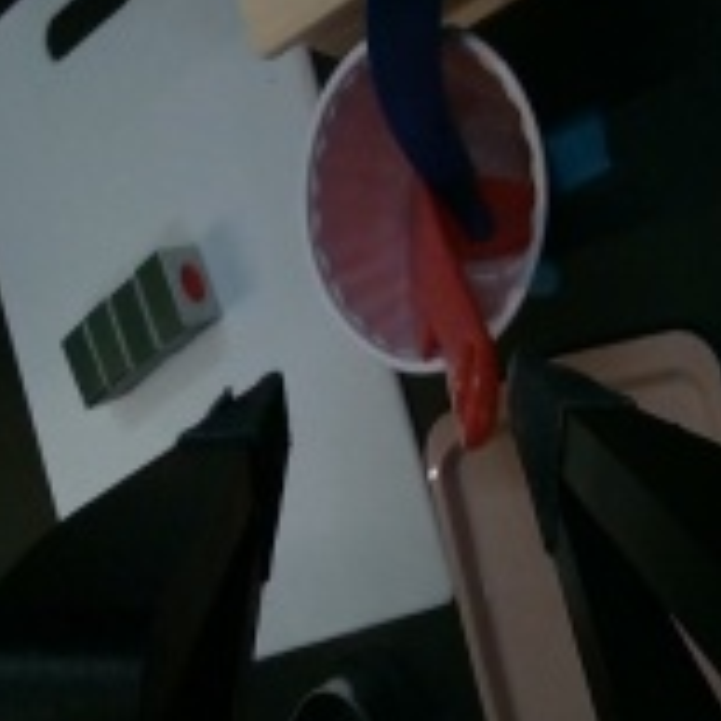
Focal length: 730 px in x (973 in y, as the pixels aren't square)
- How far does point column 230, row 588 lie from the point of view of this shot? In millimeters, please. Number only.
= 119
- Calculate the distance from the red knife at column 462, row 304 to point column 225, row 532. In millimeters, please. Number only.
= 174
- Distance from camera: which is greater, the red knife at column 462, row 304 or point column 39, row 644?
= red knife at column 462, row 304
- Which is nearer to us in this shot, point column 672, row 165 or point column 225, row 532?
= point column 225, row 532
